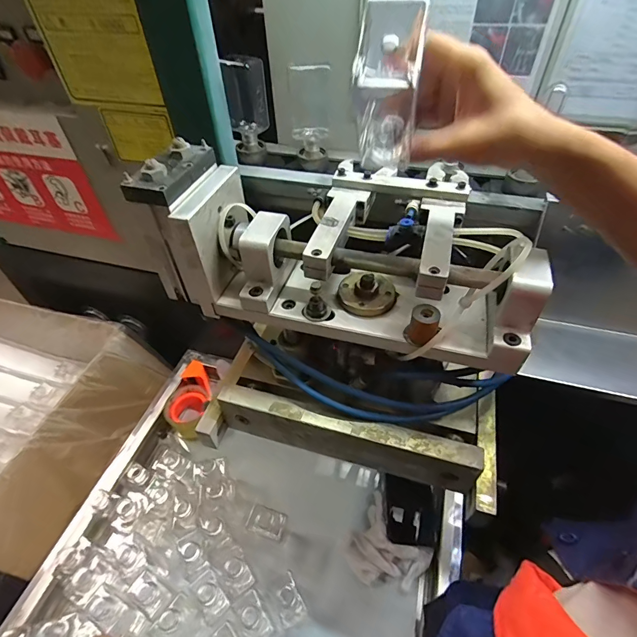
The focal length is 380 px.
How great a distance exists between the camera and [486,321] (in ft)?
1.19

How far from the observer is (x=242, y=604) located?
499 mm

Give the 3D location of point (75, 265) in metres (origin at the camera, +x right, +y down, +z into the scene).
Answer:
(-0.490, -0.107, 0.761)

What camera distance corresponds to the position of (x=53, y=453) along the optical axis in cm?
61.9

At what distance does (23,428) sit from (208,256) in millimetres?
743

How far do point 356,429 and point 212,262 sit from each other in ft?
0.75

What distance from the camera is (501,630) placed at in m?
0.24

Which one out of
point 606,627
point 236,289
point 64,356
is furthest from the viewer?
point 64,356

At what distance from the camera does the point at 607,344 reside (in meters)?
0.55

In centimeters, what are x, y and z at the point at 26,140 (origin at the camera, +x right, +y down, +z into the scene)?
(-42.1, -25.8, 54.5)

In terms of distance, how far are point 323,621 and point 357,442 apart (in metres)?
0.35

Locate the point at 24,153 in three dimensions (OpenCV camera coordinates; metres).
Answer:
(-0.440, -0.247, 0.565)

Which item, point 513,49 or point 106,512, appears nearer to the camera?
point 513,49

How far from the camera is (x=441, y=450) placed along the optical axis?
0.38m

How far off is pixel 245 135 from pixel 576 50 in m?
0.43

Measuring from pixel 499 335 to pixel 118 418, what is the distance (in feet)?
2.21

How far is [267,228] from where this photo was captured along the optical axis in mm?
366

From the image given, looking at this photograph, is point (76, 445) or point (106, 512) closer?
point (106, 512)

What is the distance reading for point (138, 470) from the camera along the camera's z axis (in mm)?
611

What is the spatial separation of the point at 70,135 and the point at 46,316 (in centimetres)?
45.3

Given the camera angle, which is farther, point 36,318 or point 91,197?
point 36,318

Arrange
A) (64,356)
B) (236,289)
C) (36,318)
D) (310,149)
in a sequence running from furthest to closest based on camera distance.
(64,356)
(36,318)
(310,149)
(236,289)

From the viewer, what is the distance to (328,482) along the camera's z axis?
2.270 feet
